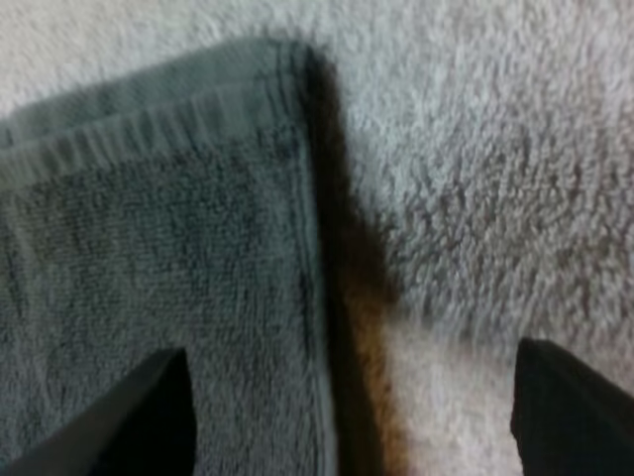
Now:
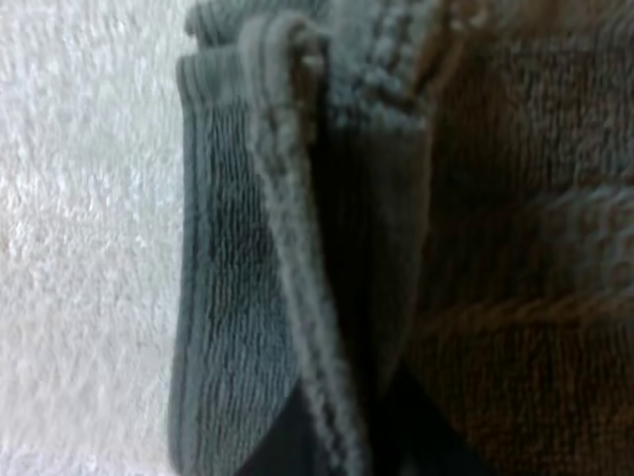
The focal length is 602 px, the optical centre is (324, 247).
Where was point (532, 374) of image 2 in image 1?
out of view
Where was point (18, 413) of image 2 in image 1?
out of view
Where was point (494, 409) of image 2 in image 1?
out of view
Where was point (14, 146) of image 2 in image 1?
out of view
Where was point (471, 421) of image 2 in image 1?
out of view
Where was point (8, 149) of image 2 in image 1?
out of view
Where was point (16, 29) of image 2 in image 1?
out of view
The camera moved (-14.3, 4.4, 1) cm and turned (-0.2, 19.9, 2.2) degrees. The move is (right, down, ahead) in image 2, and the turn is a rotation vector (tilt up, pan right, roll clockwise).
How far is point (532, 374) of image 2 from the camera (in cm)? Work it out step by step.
Same point in image 1: out of view, so can't triangulate
Depth: about 13.9 cm
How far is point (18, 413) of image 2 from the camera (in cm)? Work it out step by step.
Same point in image 1: out of view, so can't triangulate
Depth: about 21.5 cm
